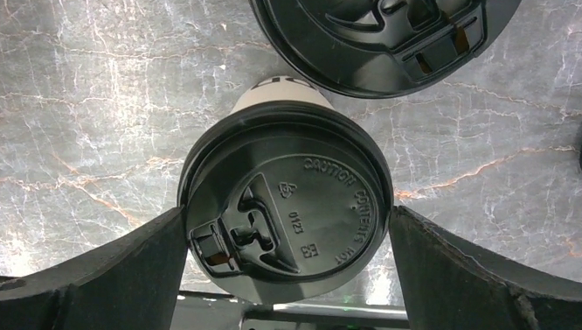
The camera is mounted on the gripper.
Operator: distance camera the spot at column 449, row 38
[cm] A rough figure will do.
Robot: About 12 cm
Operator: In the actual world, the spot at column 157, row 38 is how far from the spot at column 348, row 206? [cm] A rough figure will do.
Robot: About 16 cm
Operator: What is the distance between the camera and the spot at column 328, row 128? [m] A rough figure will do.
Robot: About 0.14 m
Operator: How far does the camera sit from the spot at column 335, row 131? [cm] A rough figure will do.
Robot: About 14 cm
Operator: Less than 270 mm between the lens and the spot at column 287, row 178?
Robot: Yes
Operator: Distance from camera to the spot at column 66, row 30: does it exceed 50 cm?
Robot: No
